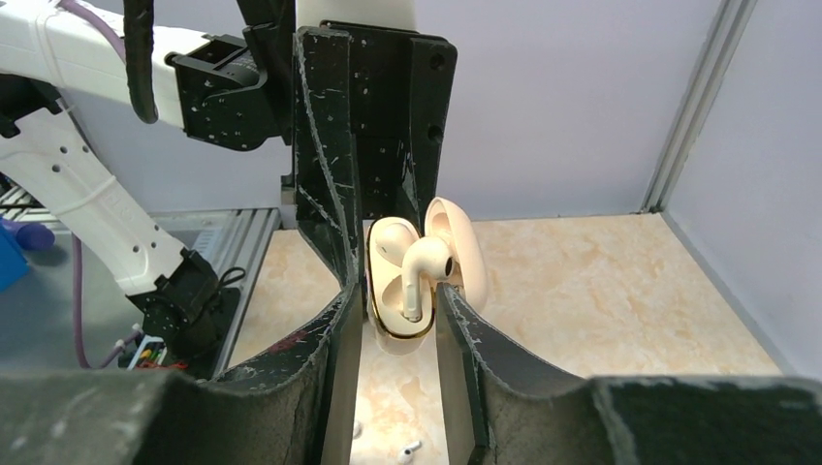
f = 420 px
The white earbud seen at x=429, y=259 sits 17 millimetres from the gripper's fingertips.
